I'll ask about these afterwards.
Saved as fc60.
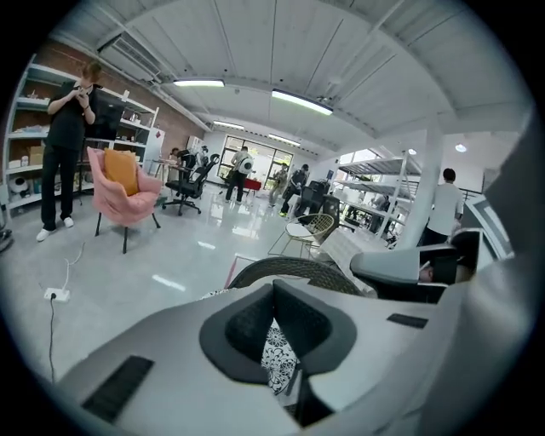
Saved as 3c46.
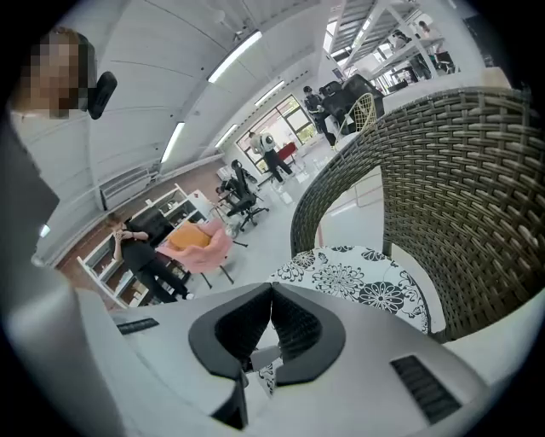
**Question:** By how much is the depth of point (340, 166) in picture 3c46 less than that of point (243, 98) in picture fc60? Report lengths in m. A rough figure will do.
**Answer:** 2.4 m

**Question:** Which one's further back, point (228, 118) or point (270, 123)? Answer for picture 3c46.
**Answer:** point (270, 123)

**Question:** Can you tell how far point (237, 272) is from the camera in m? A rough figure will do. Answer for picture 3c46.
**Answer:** around 1.4 m

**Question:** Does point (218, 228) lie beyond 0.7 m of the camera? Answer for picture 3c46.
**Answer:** yes

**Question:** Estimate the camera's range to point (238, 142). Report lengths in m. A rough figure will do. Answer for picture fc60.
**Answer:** around 4.6 m

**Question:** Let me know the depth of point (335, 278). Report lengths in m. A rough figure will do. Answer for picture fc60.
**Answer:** around 0.4 m

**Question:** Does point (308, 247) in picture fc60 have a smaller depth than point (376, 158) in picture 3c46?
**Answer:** no

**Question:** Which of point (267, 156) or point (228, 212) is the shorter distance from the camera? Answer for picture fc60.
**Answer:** point (228, 212)

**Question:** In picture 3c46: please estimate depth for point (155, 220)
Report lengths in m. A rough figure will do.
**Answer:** around 2.1 m

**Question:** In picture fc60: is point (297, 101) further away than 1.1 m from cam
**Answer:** yes

